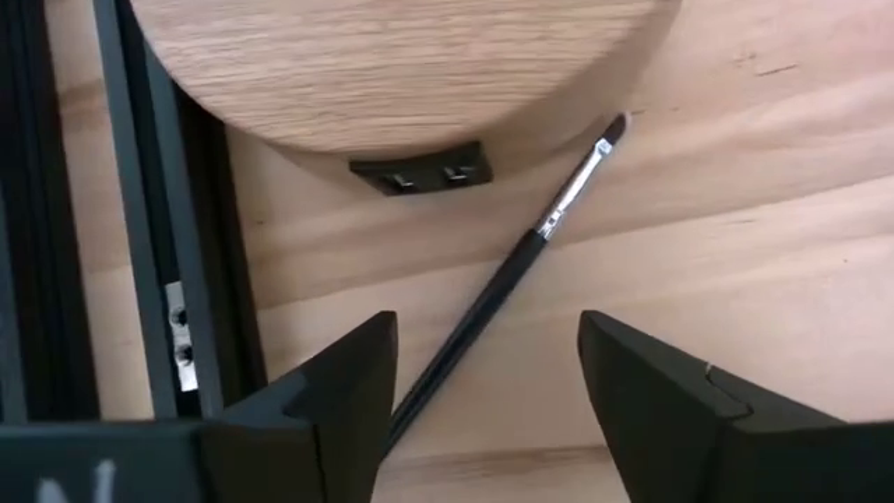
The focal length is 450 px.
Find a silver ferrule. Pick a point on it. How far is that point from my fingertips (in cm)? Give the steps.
Where the fingertips would meet: at (492, 334), depth ≈ 11.0 cm
Silver ferrule: at (576, 183), depth ≈ 12.2 cm
Ahead = object depth - fingertip depth = 12.2 - 11.0 = 1.2 cm
Right of the fingertips ≈ 2.4 cm
Down from the fingertips ≈ -3.8 cm
Total distance = √(ahead² + right² + down²) = √(1.2² + 2.4² + (-3.8)²) = 4.7 cm
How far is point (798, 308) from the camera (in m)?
0.113
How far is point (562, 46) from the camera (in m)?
0.094
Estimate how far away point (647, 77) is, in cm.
12.2
